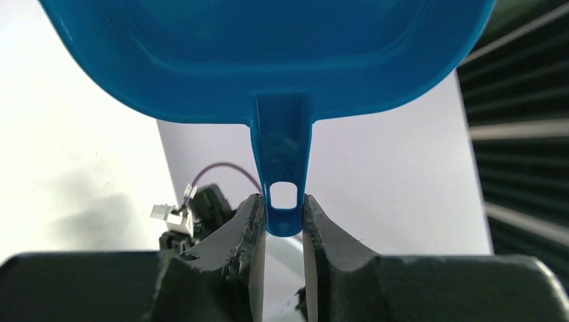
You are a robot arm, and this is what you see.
Can you tell me whether the surface at (41, 176) or the surface at (70, 102) is closer to the camera?
[1] the surface at (70, 102)
[2] the surface at (41, 176)
Answer: 2
90 cm: is the surface at (454, 169) farther than that from the camera?
[1] Yes
[2] No
Answer: 2
Along the optical axis, what's the offset from the surface at (424, 55) to the surface at (50, 166)?
[1] 20.0 cm
[2] 39.0 cm
Answer: 2
Would the surface at (130, 198) be farther from the viewpoint than the surface at (279, 56)?
[1] No
[2] Yes
Answer: 2
